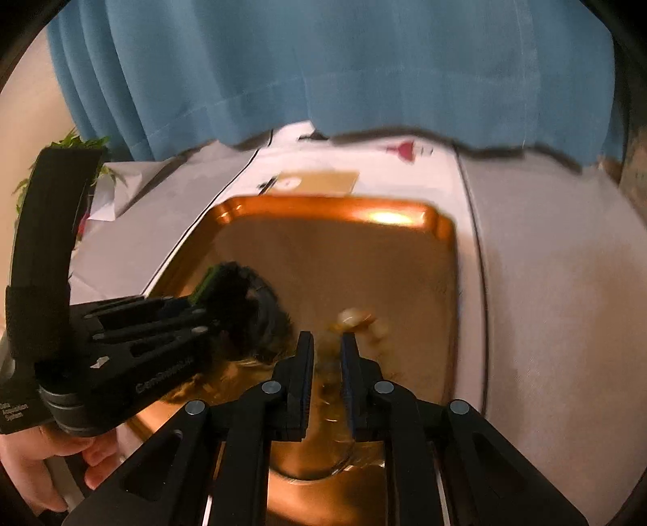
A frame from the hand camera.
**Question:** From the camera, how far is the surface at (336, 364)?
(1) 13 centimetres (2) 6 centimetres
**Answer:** (1) 13 centimetres

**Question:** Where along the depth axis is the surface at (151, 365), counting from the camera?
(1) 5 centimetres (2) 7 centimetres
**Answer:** (2) 7 centimetres

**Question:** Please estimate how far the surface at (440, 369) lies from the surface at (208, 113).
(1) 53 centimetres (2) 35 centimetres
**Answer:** (1) 53 centimetres

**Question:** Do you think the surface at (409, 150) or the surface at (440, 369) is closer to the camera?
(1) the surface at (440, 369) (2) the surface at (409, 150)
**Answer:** (1) the surface at (440, 369)

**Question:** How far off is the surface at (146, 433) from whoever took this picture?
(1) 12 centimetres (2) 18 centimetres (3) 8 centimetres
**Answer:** (1) 12 centimetres

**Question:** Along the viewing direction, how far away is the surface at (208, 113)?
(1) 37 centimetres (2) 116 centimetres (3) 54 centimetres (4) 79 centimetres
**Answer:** (1) 37 centimetres

